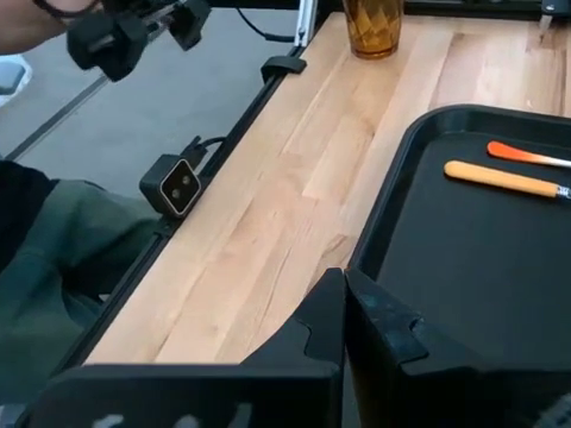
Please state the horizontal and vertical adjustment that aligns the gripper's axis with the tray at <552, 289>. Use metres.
The sideways and vertical offset from the gripper's axis to the tray at <552, 289> is 0.177 metres to the right and 0.101 metres down.
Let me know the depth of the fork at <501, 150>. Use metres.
The fork at <501, 150> appears at a camera distance of 0.385 metres.
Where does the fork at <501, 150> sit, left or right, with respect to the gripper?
To grasp the fork at <501, 150>, the jaws have to slide right.
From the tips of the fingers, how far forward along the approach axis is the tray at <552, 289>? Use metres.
The approach-axis offset between the TCP and the tray at <552, 289> is 0.161 metres.
